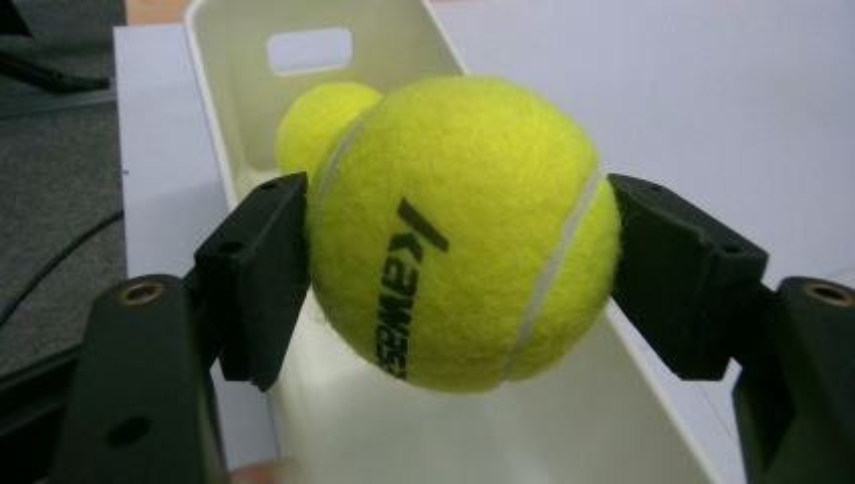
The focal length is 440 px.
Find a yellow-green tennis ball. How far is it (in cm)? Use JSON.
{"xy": [464, 220], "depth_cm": 7.6}
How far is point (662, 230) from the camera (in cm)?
8.5
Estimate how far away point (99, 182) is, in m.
0.99
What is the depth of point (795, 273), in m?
0.26
